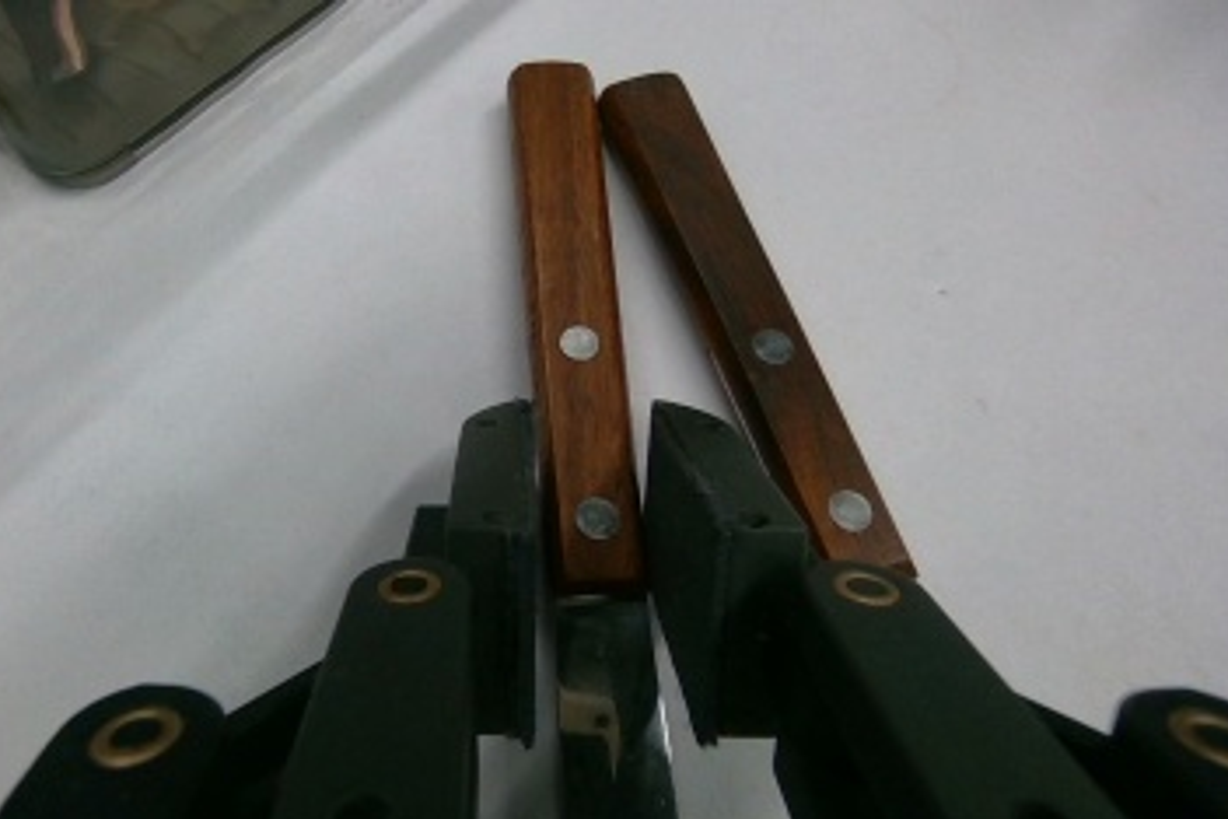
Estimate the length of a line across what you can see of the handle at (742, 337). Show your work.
True size ≈ 1.3 cm
Edges: (713, 352), (792, 314)
Size in the image = √((792 - 713)² + (352 - 314)²) = 88 px
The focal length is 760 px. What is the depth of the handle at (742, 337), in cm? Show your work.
Depth = focal length · true size / size in the image = 760 · 1.3 / 88 = 11.2 cm
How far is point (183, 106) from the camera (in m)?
0.144
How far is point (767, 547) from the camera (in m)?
0.070
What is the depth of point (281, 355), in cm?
12.5
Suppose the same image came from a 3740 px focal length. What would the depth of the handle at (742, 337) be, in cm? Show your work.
Depth = focal length · true size / size in the image = 3740 · 1.3 / 88 = 55.2 cm
